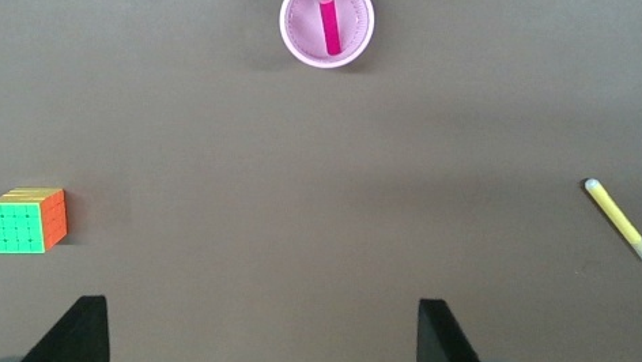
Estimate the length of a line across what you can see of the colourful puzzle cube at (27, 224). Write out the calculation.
Real size: about 7.6 cm
Opposite edges: (27, 188), (27, 252)
Apparent size = 252 - 188 = 64 px
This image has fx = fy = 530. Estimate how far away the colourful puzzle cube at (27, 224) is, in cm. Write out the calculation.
Depth = focal length * real size / apparent size = 530 * 7.6 / 64 = 62.9 cm
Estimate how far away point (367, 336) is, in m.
0.669
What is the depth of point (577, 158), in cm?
62.2
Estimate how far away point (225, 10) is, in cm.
60.0
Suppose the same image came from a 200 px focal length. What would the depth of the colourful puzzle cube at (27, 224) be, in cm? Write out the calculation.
Depth = focal length * real size / apparent size = 200 * 7.6 / 64 = 23.8 cm
